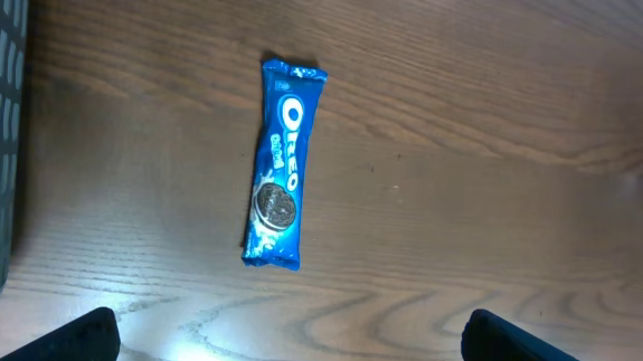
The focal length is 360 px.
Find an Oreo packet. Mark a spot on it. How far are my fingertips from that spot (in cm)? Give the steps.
Where the fingertips would meet: at (284, 330), depth ≈ 9.5 cm
Oreo packet: at (293, 83), depth ≈ 34.2 cm
Forward = object depth − fingertip depth = 34.2 − 9.5 = 24.7 cm
Right of the fingertips ≈ 0.6 cm
Down from the fingertips ≈ -14.6 cm
Straight-line distance = √(forward² + right² + down²) = √(24.7² + 0.6² + (-14.6)²) = 28.7 cm
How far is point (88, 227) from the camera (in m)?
0.321
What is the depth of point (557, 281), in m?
0.525
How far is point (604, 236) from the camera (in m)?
0.550
